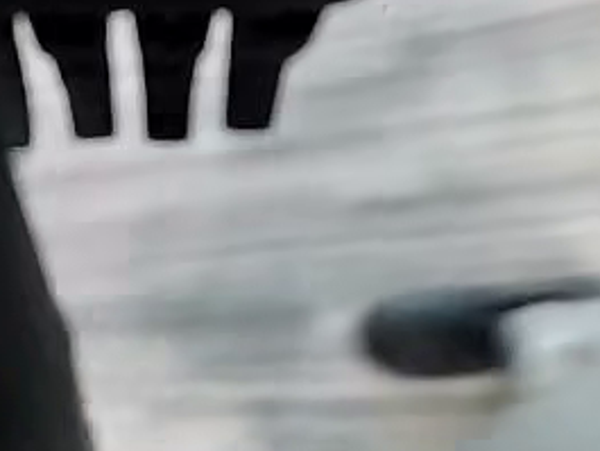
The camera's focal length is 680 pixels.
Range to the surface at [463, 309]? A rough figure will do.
~60 centimetres

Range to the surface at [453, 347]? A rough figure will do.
~56 centimetres

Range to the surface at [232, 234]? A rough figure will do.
~63 centimetres

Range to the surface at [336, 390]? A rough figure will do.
~62 centimetres

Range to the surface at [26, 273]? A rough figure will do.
~6 centimetres

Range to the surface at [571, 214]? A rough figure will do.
~61 centimetres

